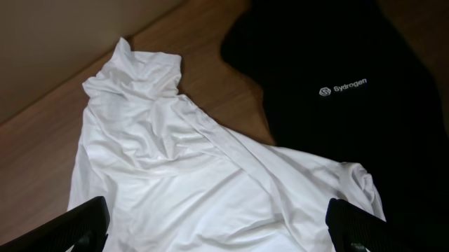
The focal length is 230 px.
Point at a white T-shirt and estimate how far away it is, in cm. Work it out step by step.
Location: (208, 191)
Edges: (79, 140), (370, 176)
Apparent size = sqrt((370 - 79)**2 + (176 - 140)**2) = 293 px
Real size ~ 55.5 cm
Distance = focal length * real size / apparent size = 230 * 55.5 / 293 = 43.6 cm
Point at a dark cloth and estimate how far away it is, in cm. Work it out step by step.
Location: (307, 45)
Edges: (308, 152), (422, 65)
Apparent size = sqrt((422 - 308)**2 + (152 - 65)**2) = 143 px
Real size ~ 24.3 cm
Distance = focal length * real size / apparent size = 230 * 24.3 / 143 = 39.1 cm
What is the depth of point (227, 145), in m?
0.44
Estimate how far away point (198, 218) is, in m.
0.44
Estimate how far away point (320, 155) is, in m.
0.40
